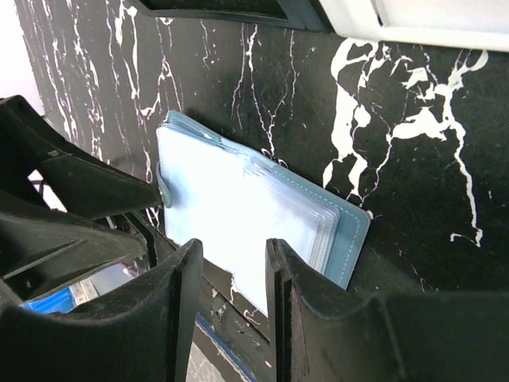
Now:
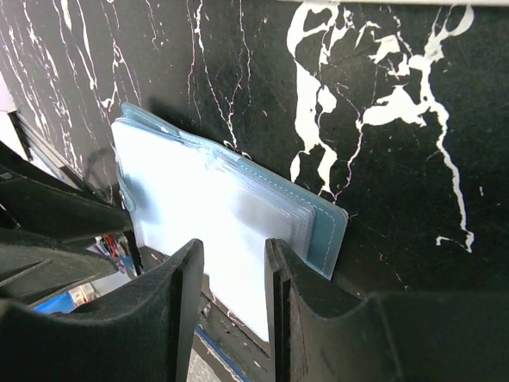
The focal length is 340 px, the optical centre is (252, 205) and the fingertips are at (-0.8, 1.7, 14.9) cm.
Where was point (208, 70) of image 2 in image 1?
[255, 87]
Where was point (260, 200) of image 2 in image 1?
[291, 201]
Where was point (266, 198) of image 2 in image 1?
[296, 200]
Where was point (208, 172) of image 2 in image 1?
[244, 175]
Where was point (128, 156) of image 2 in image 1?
[171, 157]
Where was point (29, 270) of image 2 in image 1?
[64, 249]
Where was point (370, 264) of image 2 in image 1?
[390, 259]
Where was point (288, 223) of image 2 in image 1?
[316, 222]
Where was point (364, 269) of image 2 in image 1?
[384, 264]
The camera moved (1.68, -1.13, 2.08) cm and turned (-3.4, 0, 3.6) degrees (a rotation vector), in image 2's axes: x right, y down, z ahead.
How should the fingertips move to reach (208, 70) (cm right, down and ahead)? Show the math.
Match in image 1: (255, 87)
Lens distortion: small
Without the rotation = (255, 87) rotated by (3.4, 0, -3.6) degrees = (247, 64)
Shift in x = 247 - 208 = 39 px
Pixels from centre = 247 - 252 = -5 px
Depth = (focal length * move right - pixels from centre * move ahead) / shift = (340 * 1.68 - (-5) * 2.08) / 39 = (571.2 - (-10.4)) / 39 = 581.6 / 39 = 14.9 cm
Right of the camera = (x - centre x) * depth / focal length = (208 - 252) * 14.9 / 340 = -1.9 cm
Down from the camera = (y - centre y) * depth / focal length = (70 - 205) * 14.9 / 340 = -5.9 cm
Offset = (right, down, depth) - fingertips = (-1.9, -5.9, 14.9) - (-0.8, 1.7, 14.9) = (-1.1, -7.6, 0.0) cm
Between the fingers? no
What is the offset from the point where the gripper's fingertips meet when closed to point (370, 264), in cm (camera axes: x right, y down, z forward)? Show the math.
Match in image 1: (390, 259)
Lens distortion: small
Without the rotation = (390, 259) rotated by (3.4, 0, -3.6) degrees = (392, 230)
Shift in y = 230 - 264 = -34 px
Pixels from centre = 230 - 205 = 25 px
Depth = (focal length * move down - pixels from centre * move ahead) / shift = (340 * (-1.13) - 25 * 2.08) / (-34) = (-384.2 - 52) / (-34) = -436.2 / (-34) = 12.8 cm
Right of the camera = (x - centre x) * depth / focal length = (370 - 252) * 12.8 / 340 = 4.4 cm
Down from the camera = (y - centre y) * depth / focal length = (264 - 205) * 12.8 / 340 = 2.2 cm
Offset = (right, down, depth) - fingertips = (4.4, 2.2, 12.8) - (-0.8, 1.7, 14.9) = (5.2, 0.5, -2.1) cm
Between the fingers? no
